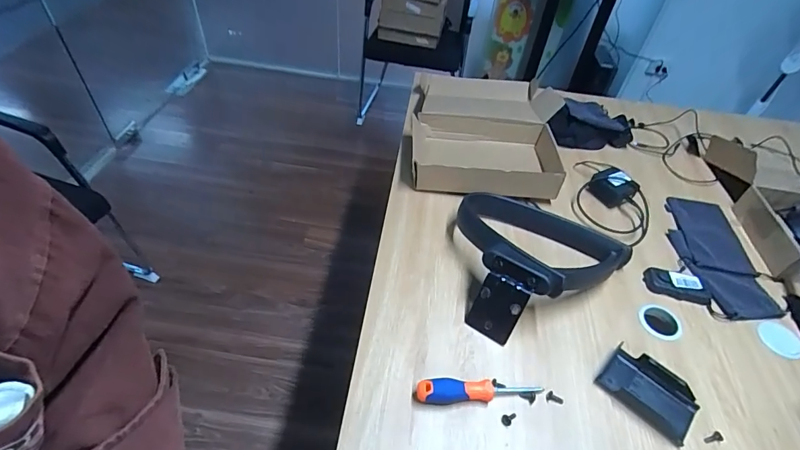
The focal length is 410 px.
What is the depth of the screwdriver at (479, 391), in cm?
57.6
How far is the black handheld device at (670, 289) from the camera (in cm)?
74.1
